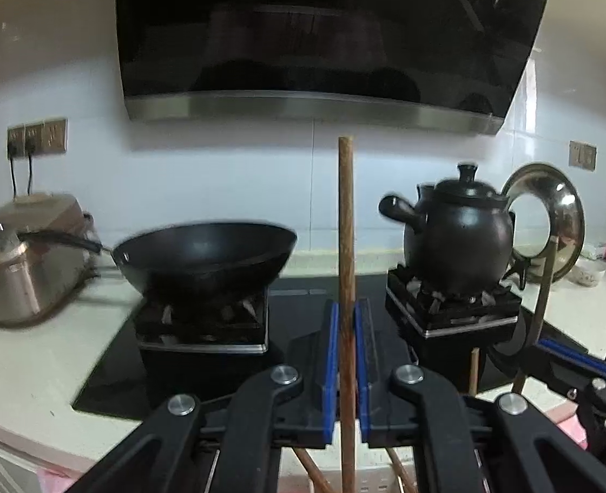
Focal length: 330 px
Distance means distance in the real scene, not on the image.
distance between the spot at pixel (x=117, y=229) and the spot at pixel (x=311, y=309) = 554 mm.
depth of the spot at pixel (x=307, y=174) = 798 mm.
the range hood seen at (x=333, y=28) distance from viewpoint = 536 mm.
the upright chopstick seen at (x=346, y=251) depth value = 122 mm.
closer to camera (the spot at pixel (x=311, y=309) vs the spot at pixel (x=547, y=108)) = The spot at pixel (x=311, y=309).
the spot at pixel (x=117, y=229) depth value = 785 mm.
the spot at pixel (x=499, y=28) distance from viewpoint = 512 mm.
